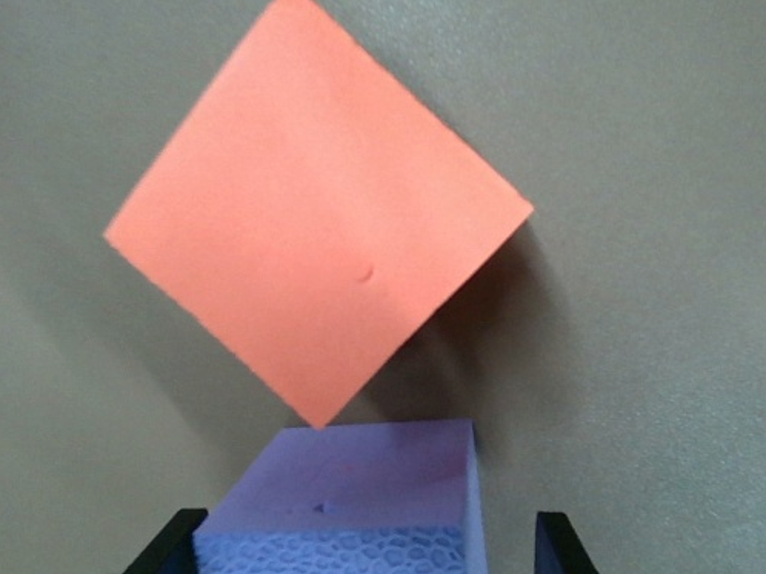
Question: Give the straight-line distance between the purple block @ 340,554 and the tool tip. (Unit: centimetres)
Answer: 4

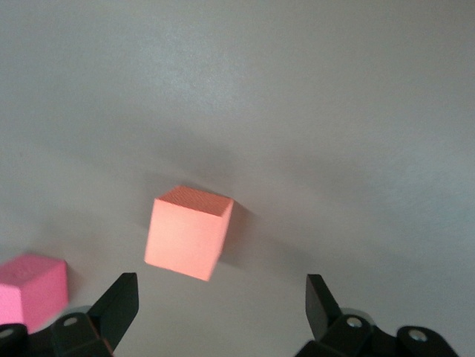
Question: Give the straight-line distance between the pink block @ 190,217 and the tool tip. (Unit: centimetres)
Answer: 9

